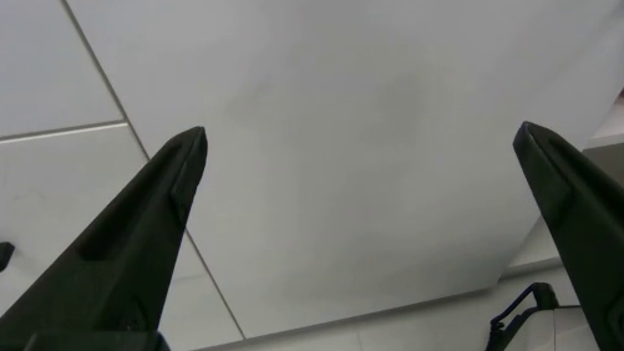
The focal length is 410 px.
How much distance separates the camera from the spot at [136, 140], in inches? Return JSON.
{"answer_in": 9.3}
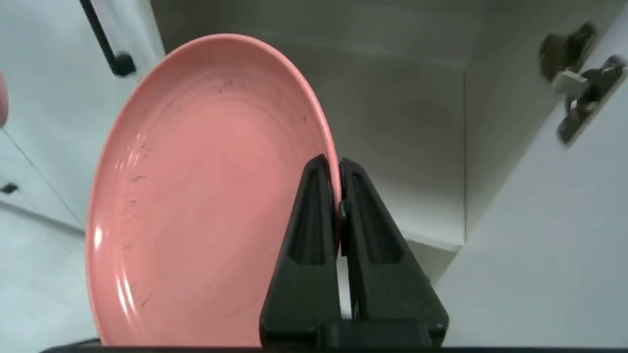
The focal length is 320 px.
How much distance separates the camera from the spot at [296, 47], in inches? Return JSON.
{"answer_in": 29.0}
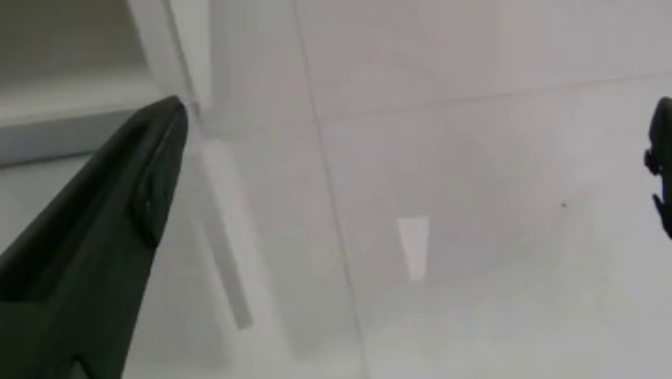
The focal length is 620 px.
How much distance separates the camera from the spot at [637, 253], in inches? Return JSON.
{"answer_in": 33.5}
